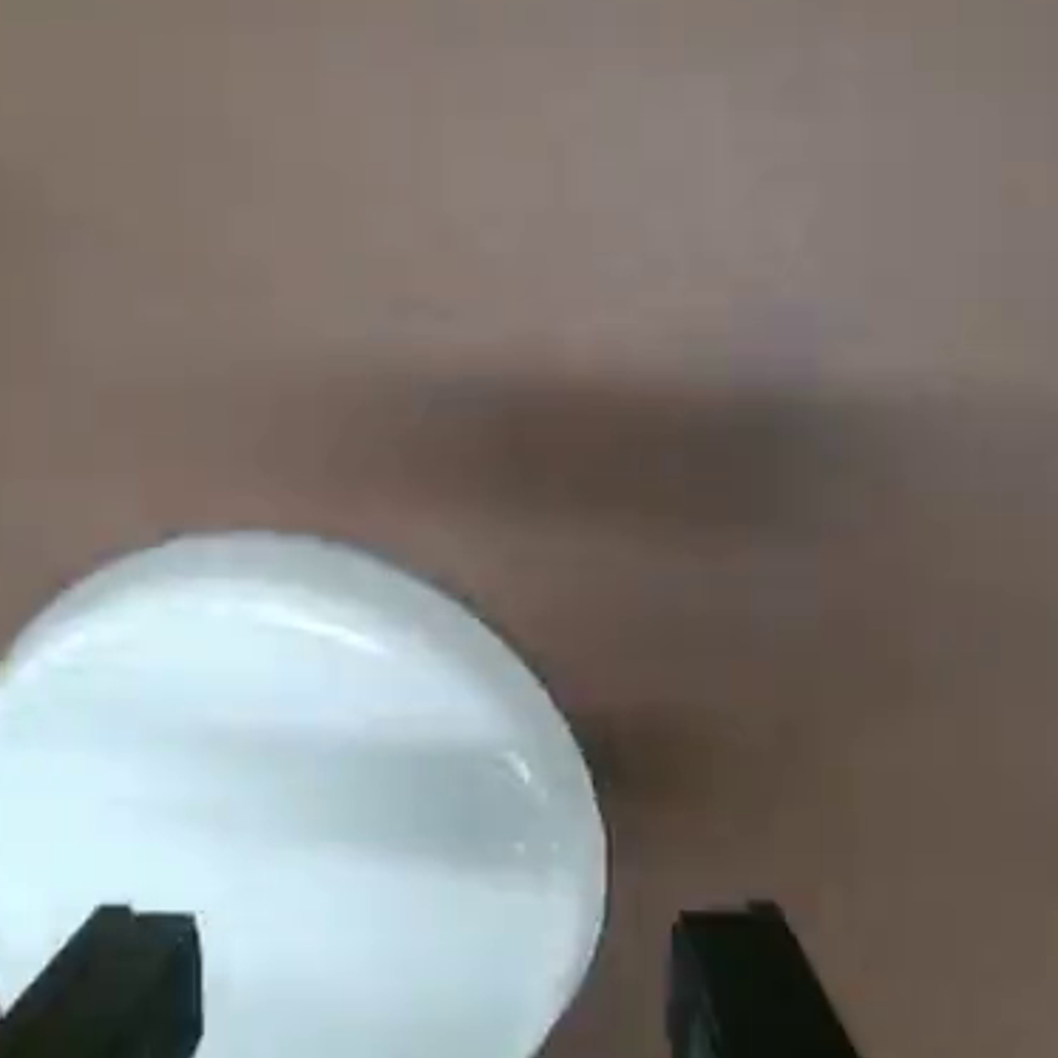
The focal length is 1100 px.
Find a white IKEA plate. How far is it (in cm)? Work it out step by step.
Position in the image: (259, 733)
Endpoints: (20, 636), (536, 1050)
Span in pixels = √((536 − 20)² + (1050 − 636)²) = 662 px
True span ≈ 17.3 cm
Distance from the camera = focal length × true span ÷ span in pixels = 1100 × 17.3 ÷ 662 = 28.7 cm
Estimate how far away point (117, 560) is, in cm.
29.4
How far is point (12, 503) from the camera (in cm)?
29.4
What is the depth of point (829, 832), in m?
0.289
